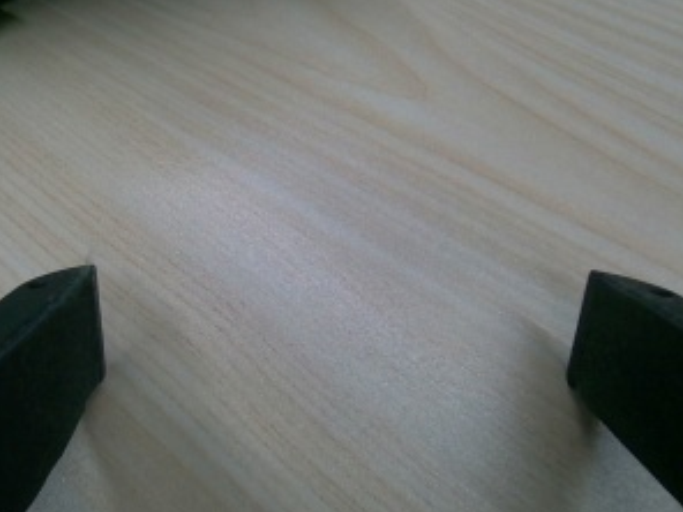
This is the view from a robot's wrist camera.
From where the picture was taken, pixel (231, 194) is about 116 millimeters away.
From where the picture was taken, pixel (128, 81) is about 129 millimeters away.
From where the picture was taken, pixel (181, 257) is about 108 millimeters away.
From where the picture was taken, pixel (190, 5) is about 145 millimeters away.
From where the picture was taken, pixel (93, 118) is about 123 millimeters away.
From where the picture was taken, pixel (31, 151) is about 117 millimeters away.
